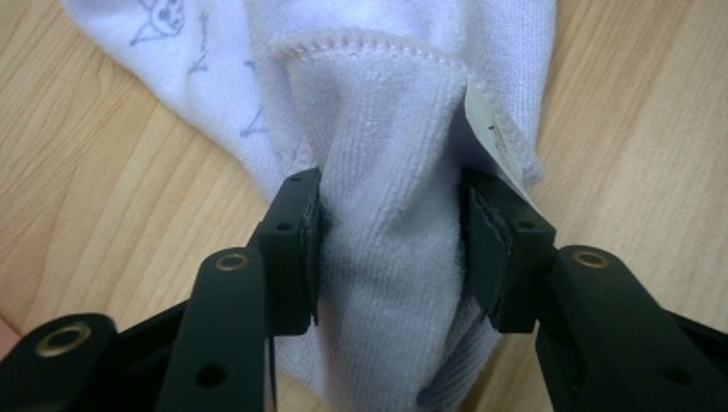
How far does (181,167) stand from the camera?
0.458 feet

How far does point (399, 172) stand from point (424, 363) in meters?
0.039

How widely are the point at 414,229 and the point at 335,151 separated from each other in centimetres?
2.4

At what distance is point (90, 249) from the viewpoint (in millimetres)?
136

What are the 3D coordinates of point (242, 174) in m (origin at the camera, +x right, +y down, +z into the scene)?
(-0.044, -0.012, 0.134)

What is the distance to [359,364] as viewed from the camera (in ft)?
0.251

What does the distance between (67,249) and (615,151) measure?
192mm

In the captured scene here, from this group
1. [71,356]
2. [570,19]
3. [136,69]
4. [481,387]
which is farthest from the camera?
[136,69]

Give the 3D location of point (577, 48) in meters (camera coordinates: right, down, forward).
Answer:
(0.072, -0.053, 0.124)

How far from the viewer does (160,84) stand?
143 mm

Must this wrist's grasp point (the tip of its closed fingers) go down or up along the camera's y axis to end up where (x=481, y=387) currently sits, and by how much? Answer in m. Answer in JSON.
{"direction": "down", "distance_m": 0.045}

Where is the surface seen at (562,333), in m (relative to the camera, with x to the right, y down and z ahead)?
(0.033, 0.021, 0.062)

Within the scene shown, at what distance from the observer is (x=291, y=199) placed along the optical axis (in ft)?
0.264

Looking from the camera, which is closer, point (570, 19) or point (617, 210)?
point (617, 210)

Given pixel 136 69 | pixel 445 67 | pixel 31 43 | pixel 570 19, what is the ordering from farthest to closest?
pixel 31 43, pixel 136 69, pixel 570 19, pixel 445 67

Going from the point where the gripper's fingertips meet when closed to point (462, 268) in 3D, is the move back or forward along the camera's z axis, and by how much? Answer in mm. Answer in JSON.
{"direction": "back", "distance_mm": 28}

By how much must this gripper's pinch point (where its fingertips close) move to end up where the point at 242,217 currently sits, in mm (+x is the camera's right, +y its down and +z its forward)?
(-52, 2, 17)

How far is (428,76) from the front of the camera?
0.075m

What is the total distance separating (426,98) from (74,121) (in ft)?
0.525

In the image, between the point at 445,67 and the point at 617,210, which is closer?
the point at 445,67

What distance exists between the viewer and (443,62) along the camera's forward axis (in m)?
0.076

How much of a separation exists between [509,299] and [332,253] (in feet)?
0.120

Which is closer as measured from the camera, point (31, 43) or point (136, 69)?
point (136, 69)

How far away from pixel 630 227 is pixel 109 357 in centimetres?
12.5

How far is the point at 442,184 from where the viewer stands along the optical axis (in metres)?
0.086

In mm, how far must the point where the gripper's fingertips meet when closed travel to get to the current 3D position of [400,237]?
35

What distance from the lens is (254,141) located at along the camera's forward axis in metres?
0.109
